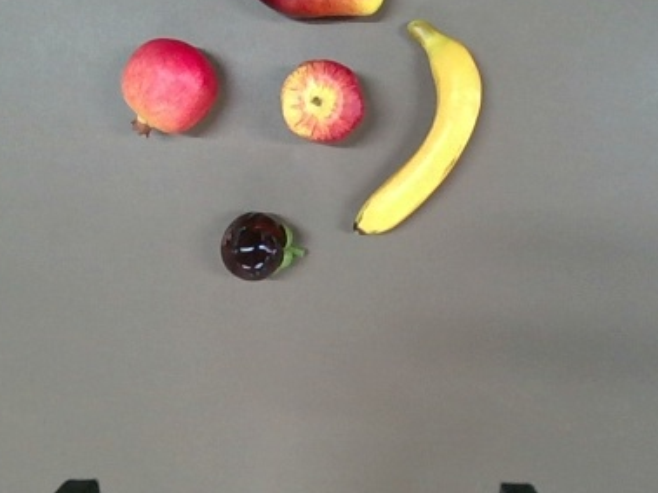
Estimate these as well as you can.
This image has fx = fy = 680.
Operator: The small dark fruit seen at column 253, row 248 doesn't move. Which way, right or left, does the yellow banana need to travel in the image to reach it?
Robot: left
Operator: Given the yellow banana, is the streaked red apple left or right of it in the image?
Robot: left
Operator: The plain red round fruit seen at column 171, row 87 is fixed in place; which horizontal direction should the yellow banana be shifted to reach it?
Robot: left
Operator: From this view, does the streaked red apple appear wider than 3.1 cm?
Robot: yes
